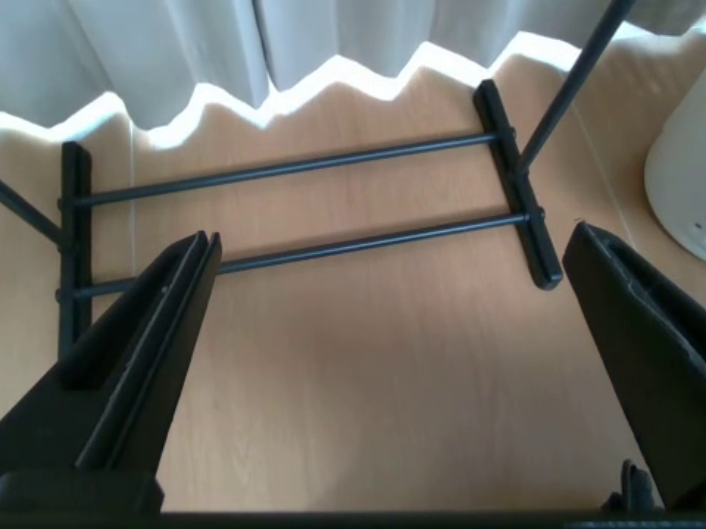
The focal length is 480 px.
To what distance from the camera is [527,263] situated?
0.797 m

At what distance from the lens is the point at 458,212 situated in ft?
2.733

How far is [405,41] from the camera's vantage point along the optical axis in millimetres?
829

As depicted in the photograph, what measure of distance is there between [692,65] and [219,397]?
3.605 feet

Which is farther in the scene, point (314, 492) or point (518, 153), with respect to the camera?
point (518, 153)

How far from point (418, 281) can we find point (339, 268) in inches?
5.19

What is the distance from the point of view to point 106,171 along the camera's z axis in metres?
0.863

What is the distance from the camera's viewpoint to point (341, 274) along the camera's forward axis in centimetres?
79.3

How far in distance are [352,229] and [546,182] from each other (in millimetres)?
360

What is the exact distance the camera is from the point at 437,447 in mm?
694

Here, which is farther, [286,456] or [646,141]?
[646,141]

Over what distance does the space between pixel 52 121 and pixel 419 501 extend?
2.905 ft

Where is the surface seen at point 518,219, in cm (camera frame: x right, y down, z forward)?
(27.7, -7.6, 80.3)

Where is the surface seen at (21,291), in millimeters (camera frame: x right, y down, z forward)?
(-542, 44, 784)

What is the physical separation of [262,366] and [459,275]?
34.7cm

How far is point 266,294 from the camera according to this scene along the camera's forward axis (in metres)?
0.780

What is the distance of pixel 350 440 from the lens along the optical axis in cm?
69.8

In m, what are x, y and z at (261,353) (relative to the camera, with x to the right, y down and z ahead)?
(-0.141, 0.137, 0.746)

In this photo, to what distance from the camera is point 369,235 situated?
0.819m

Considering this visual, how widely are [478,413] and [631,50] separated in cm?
80.7
